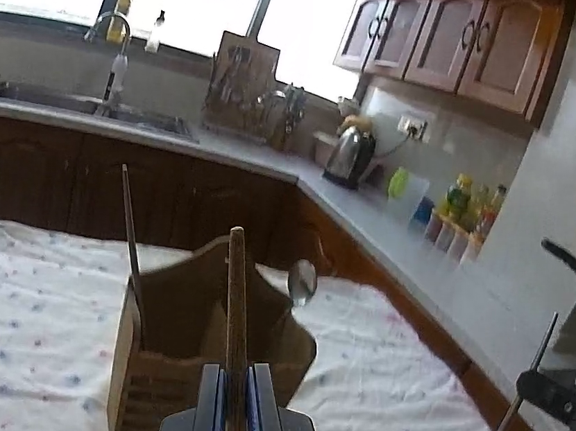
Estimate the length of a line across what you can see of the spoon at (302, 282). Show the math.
Actual size ≈ 4.2 cm
Edge pixels: (302, 258), (302, 305)
Size in pixels = 305 - 258 = 47 px
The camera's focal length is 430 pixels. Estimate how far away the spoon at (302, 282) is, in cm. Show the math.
Depth = focal length · actual size / size in pixels = 430 · 4.2 / 47 = 38.4 cm
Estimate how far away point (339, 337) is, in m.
0.637
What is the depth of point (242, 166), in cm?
137.9
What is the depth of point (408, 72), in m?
1.342
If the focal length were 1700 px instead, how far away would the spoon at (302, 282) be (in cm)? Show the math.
Depth = focal length · actual size / size in pixels = 1700 · 4.2 / 47 = 151.9 cm
